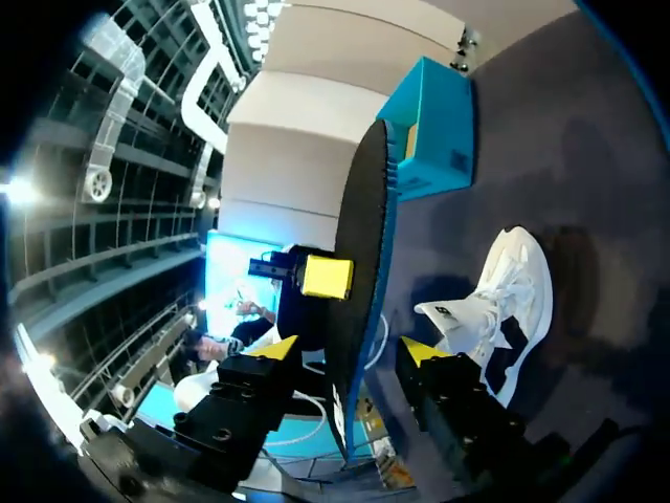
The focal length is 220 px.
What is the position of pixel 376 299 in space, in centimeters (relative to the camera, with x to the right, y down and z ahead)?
(1.1, 1.6, 8.5)

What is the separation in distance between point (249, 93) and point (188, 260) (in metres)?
7.061

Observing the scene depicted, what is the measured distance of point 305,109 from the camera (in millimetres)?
1452

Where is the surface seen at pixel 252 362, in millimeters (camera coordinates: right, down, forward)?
(-41, 44, 79)

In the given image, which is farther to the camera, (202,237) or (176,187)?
(202,237)

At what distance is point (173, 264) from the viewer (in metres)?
5.564

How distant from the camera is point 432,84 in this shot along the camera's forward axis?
328 millimetres

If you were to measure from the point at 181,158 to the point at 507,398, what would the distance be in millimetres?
7990

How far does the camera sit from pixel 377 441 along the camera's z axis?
1.612m

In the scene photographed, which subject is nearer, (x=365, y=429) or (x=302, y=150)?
(x=302, y=150)

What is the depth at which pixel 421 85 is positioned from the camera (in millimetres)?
326

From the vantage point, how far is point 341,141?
5.018 ft

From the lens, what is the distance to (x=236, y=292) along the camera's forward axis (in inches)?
65.24

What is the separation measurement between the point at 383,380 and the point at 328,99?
1.989 meters

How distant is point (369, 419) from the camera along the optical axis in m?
2.077

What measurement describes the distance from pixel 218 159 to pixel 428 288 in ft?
27.807

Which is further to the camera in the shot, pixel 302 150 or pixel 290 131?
pixel 302 150

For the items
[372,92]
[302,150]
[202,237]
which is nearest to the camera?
[302,150]

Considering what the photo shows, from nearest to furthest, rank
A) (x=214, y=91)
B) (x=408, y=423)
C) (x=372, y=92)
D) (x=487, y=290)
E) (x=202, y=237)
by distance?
(x=487, y=290) < (x=408, y=423) < (x=372, y=92) < (x=214, y=91) < (x=202, y=237)

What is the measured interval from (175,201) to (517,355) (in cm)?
827.0

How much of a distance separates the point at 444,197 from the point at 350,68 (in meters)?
1.911

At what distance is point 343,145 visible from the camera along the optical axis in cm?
154.9

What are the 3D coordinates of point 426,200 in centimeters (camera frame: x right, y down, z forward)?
(20.4, -15.2, 54.7)
